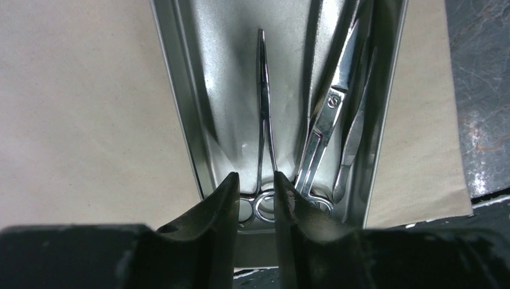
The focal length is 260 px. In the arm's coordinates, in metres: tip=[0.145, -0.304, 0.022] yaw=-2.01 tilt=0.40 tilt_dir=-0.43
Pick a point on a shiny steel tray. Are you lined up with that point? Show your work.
Shiny steel tray: at (207, 28)
Going straight down, the gripper lands at: (255, 167)
Error right in the picture ≈ -0.020 m
Error up in the picture ≈ 0.079 m
Picture right, in the arm's axes = (cos(yaw), sin(yaw)) = (cos(-2.01), sin(-2.01)) = (-0.425, -0.905)
Picture up, in the arm's axes = (-sin(yaw), cos(yaw)) = (0.905, -0.425)
Move = error right × picture right + error up × picture up = -0.020 × (-0.425, -0.905) + 0.079 × (0.905, -0.425) = (0.080, -0.015) m
Goal = tip + move = (0.145, -0.304) + (0.080, -0.015) = (0.225, -0.319) m
Distance to move = √(0.080² + (-0.015)²) = 0.081 m
Lined up (within 0.02 m)? 0.081 ≥ 0.02, so no
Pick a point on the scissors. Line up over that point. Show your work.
Scissors: at (263, 195)
Going straight down, the gripper lands at: (255, 167)
Error right in the picture ≈ 0.005 m
Error up in the picture ≈ -0.022 m
Picture right, in the arm's axes = (cos(yaw), sin(yaw)) = (cos(-2.01), sin(-2.01)) = (-0.425, -0.905)
Picture up, in the arm's axes = (-sin(yaw), cos(yaw)) = (0.905, -0.425)
Move = error right × picture right + error up × picture up = 0.005 × (-0.425, -0.905) + (-0.022) × (0.905, -0.425) = (-0.022, 0.005) m
Goal = tip + move = (0.145, -0.304) + (-0.022, 0.005) = (0.123, -0.299) m
Distance to move = √((-0.022)² + 0.005²) = 0.023 m
Already lined up (within 0.02 m)? 0.023 ≥ 0.02, so no
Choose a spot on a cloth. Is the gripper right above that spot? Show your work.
Cloth: at (96, 168)
Going straight down, the gripper lands at: (255, 167)
Error right in the picture ≈ -0.097 m
Error up in the picture ≈ 0.001 m
Picture right, in the arm's axes = (cos(yaw), sin(yaw)) = (cos(-2.01), sin(-2.01)) = (-0.425, -0.905)
Picture up, in the arm's axes = (-sin(yaw), cos(yaw)) = (0.905, -0.425)
Move = error right × picture right + error up × picture up = -0.097 × (-0.425, -0.905) + 0.001 × (0.905, -0.425) = (0.042, 0.087) m
Goal = tip + move = (0.145, -0.304) + (0.042, 0.087) = (0.187, -0.217) m
Distance to move = √(0.042² + 0.087²) = 0.097 m
Lined up (within 0.02 m)? 0.097 ≥ 0.02, so no
